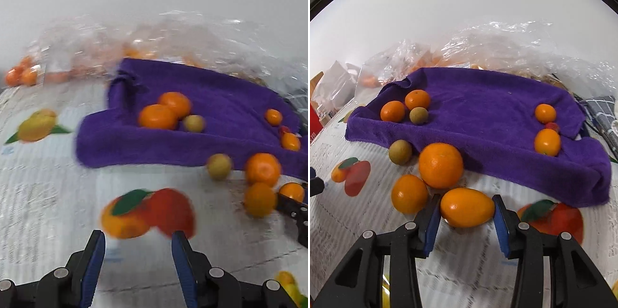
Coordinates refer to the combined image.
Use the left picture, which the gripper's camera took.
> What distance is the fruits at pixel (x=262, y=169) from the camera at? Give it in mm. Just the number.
184
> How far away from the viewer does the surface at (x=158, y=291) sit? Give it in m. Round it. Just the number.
0.12
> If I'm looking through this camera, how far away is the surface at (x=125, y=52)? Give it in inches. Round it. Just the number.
12
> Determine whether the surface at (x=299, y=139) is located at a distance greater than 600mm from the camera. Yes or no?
No.
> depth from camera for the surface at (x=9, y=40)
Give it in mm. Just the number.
308
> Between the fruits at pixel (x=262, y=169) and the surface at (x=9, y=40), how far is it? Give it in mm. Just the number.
545
